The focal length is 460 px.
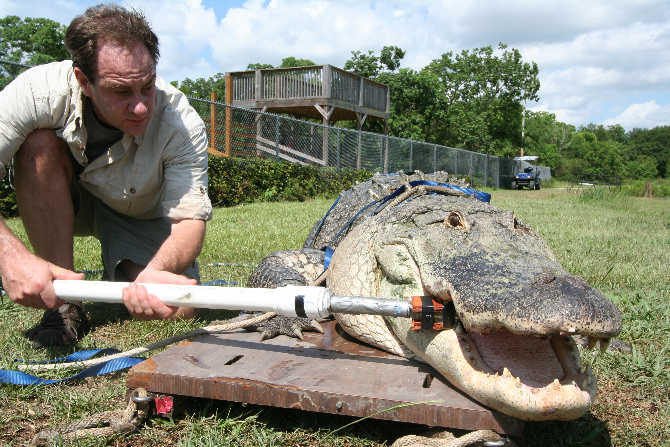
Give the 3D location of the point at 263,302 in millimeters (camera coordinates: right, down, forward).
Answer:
(-244, 271, 1565)

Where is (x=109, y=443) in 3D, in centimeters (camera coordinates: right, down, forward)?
(-71, 70, 145)

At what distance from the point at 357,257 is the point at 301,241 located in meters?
2.88

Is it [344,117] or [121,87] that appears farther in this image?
[344,117]

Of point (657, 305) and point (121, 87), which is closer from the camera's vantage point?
point (121, 87)

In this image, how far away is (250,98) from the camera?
1528 centimetres

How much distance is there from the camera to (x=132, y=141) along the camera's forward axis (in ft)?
7.93

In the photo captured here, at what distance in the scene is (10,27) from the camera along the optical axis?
2816cm

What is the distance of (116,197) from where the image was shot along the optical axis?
257 cm

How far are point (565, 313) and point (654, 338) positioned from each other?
5.54 feet

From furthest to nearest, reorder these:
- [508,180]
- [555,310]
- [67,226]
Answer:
[508,180] > [67,226] > [555,310]

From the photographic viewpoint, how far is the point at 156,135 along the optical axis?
2447mm

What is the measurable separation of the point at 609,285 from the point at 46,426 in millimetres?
3484

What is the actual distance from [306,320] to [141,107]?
1.24 meters

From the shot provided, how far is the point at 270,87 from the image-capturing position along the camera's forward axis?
48.7 ft

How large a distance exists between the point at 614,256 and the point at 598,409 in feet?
10.6

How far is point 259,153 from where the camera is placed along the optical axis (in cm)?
1030

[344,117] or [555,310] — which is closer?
[555,310]

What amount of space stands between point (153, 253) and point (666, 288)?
3512mm

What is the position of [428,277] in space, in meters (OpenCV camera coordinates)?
(0.31, 0.18, 1.54)

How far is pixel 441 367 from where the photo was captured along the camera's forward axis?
4.81 ft

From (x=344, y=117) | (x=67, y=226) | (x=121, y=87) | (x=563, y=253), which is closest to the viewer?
(x=121, y=87)

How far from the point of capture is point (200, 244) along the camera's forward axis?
226 cm
